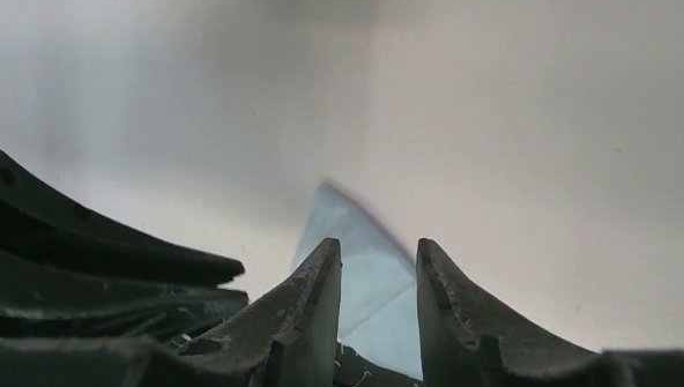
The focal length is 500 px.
How far is the point at (98, 235) away from the point at (67, 139) (meters)? Return JSON.
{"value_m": 0.337}
Camera-to-point at (318, 345) range (meters)? Return JSON.
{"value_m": 0.089}
Of the point at (671, 158) and the point at (194, 275), which one is farther from the camera? Return JSON.
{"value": "point at (194, 275)"}
Work out how far the point at (318, 345) is from the point at (194, 275). Report lengths in meters. Return JSON.
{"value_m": 0.167}
The point at (67, 139) — depth (meters)? Return JSON.
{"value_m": 0.500}
i need the depth for the point at (451, 116)
Report lengths in meters. Return JSON.
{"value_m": 0.266}
Depth to the point at (98, 235), please. Report lengths in meters. Return JSON.
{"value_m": 0.214}
